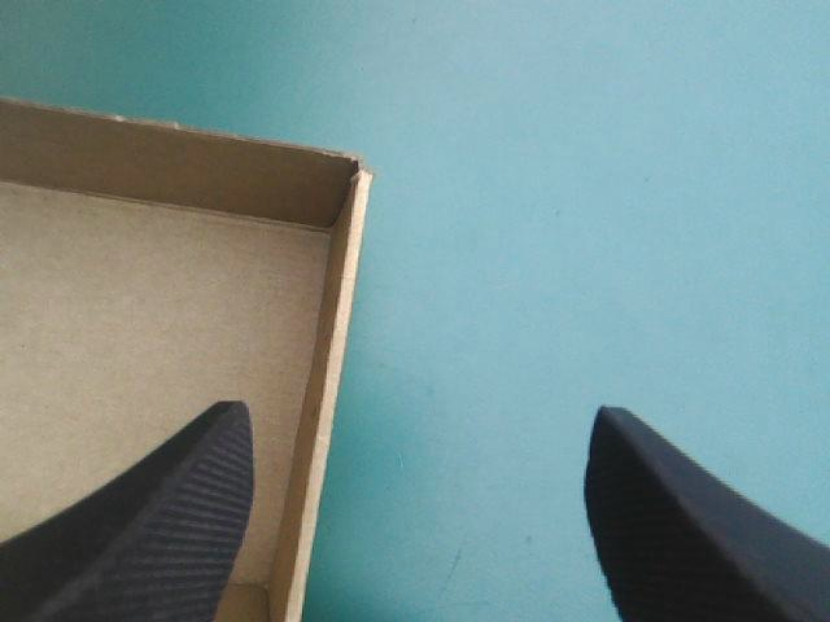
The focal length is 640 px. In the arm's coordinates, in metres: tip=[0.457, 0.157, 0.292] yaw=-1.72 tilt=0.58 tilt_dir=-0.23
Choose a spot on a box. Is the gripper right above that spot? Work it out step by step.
Box: pixel (179, 262)
Where the gripper would land: (391, 430)
Gap right in the image ≈ -0.106 m
Gap up in the image ≈ 0.078 m
Image right, in the arm's axes = (cos(yaw), sin(yaw)) = (cos(-1.72), sin(-1.72)) = (-0.149, -0.989)
Image up, in the arm's axes = (-sin(yaw), cos(yaw)) = (0.989, -0.149)
Move = gap right × image right + gap up × image up = -0.106 × (-0.149, -0.989) + 0.078 × (0.989, -0.149) = (0.093, 0.093) m
Target = tip + move = (0.457, 0.157) + (0.093, 0.093) = (0.550, 0.250) m
Length of the move = √(0.093² + 0.093²) = 0.132 m
Lined up (within 0.02 m)? 0.132 ≥ 0.02, so no
